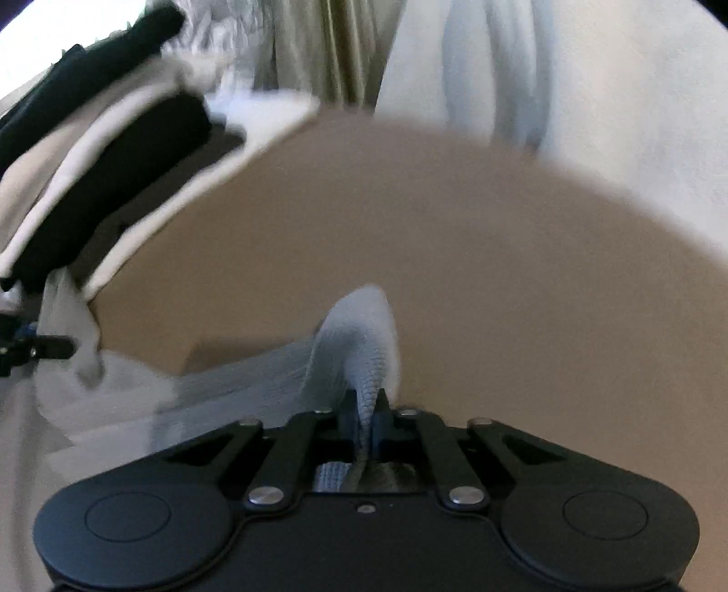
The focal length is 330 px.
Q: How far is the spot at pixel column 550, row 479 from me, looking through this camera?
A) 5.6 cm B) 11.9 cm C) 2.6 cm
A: A
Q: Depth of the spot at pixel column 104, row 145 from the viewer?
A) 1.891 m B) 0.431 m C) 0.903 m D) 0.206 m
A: D
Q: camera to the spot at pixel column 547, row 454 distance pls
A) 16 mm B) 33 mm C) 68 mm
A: C
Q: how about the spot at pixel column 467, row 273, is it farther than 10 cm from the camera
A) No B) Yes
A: B
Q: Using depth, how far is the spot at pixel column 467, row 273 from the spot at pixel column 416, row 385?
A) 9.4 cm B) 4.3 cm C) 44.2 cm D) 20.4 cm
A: A
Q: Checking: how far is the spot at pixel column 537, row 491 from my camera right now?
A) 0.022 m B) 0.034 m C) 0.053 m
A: C
